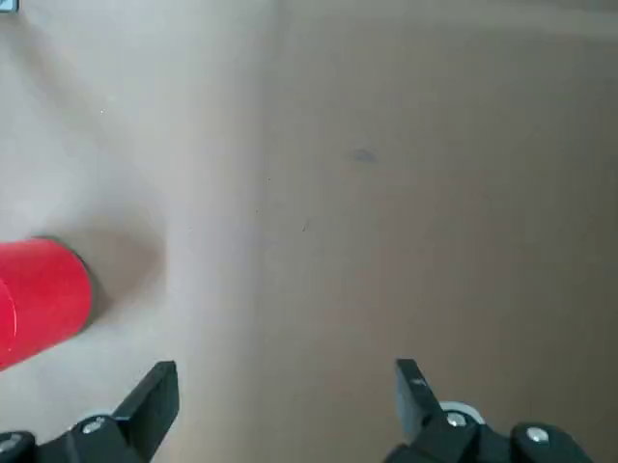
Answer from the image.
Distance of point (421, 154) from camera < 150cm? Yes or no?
Yes.
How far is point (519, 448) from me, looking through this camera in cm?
8.9
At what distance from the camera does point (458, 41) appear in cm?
60.2
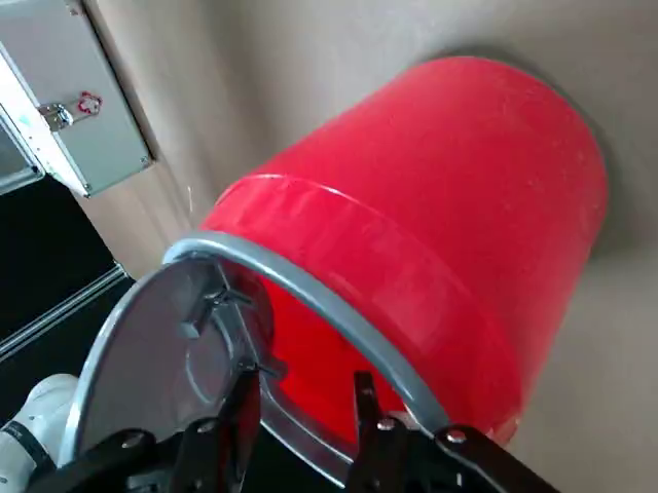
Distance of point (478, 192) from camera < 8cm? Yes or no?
No.
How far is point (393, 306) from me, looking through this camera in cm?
12.7
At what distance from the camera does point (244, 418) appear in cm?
12.3
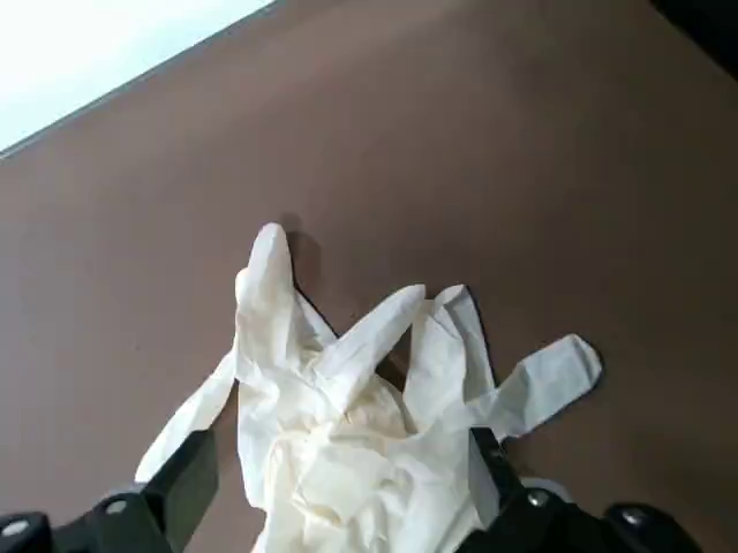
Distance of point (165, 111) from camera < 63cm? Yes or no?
Yes.
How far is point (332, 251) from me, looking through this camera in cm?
23.8
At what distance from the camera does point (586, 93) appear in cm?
26.2
